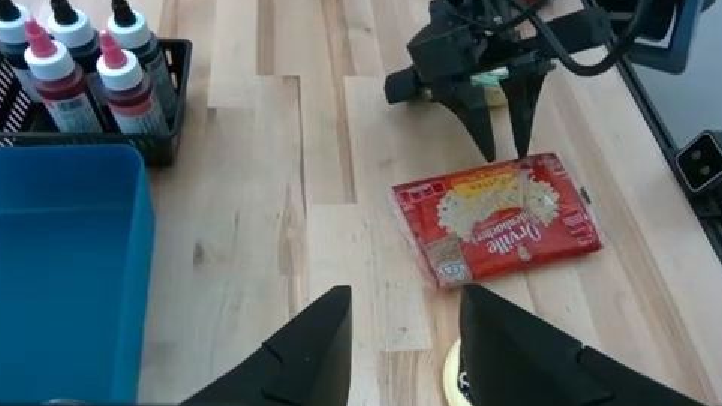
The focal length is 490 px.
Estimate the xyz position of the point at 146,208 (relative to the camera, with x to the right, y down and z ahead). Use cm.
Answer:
(-15.2, 0.4, 34.2)

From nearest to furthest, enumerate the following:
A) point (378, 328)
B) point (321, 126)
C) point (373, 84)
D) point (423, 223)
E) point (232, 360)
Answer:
point (232, 360), point (378, 328), point (423, 223), point (321, 126), point (373, 84)

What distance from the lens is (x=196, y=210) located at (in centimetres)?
39.6

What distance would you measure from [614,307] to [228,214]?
322mm

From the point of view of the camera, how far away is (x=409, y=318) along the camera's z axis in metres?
0.363

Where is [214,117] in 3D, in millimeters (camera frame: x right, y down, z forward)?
(-135, -79, 452)

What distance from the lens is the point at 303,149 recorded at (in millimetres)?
443

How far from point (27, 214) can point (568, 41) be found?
43.3 cm

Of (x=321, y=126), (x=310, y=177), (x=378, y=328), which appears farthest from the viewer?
(x=321, y=126)

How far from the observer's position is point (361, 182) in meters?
0.429

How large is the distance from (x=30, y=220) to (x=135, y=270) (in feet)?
0.426

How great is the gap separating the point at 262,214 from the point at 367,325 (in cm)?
12.6

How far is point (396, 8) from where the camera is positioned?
572 millimetres

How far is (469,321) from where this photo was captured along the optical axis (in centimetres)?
9.6

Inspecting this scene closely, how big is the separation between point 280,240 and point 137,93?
5.95 inches

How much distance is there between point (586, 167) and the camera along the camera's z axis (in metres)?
0.464

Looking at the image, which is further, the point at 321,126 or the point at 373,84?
the point at 373,84

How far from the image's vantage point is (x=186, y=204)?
1.308 feet

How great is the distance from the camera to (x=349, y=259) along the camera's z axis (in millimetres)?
386

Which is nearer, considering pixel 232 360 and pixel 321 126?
pixel 232 360

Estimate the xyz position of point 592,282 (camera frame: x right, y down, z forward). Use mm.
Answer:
(191, 66, 396)

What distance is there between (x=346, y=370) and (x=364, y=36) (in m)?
0.496

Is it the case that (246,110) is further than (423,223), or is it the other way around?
(246,110)
